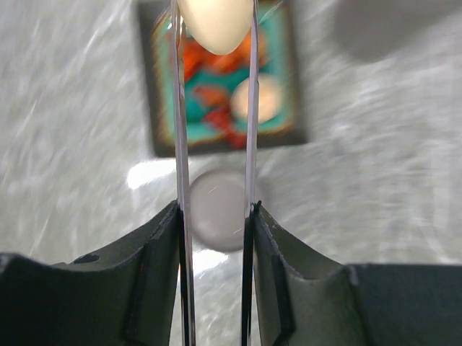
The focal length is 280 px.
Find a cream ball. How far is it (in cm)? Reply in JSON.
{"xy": [217, 23], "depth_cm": 14.8}
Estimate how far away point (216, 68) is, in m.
0.37
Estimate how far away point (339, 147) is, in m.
0.39
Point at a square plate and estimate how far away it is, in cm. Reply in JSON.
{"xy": [286, 130], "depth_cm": 37.1}
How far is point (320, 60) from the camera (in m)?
0.38
